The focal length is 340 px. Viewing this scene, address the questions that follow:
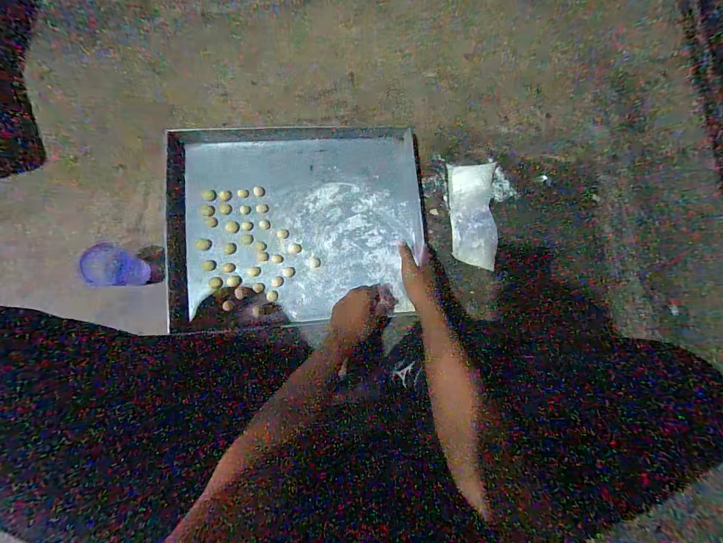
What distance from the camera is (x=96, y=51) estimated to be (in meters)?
0.655

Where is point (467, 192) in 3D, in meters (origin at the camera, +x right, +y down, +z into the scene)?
(0.226, -0.168, 0.728)

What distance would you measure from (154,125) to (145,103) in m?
0.046

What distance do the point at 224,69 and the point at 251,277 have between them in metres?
0.475

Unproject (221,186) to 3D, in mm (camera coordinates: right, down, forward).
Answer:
(-299, -182, 728)

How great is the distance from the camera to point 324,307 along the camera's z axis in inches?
28.55

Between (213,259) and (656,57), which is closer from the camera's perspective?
(656,57)

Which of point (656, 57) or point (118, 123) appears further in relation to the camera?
point (118, 123)

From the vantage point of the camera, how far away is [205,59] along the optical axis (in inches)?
29.58

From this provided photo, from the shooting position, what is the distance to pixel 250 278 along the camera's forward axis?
2.330 ft

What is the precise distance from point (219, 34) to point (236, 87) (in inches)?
4.26

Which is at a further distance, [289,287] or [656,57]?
[289,287]

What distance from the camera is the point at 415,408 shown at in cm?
43.4

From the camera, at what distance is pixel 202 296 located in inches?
26.91

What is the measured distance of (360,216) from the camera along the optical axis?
756mm

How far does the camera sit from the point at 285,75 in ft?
2.615

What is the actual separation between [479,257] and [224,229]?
21.33 inches

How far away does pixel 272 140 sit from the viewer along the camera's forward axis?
76.7 centimetres

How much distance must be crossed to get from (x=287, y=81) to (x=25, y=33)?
0.460 m

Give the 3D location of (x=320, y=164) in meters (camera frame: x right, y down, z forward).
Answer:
(-0.089, -0.235, 0.750)

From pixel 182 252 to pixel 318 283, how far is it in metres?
0.280
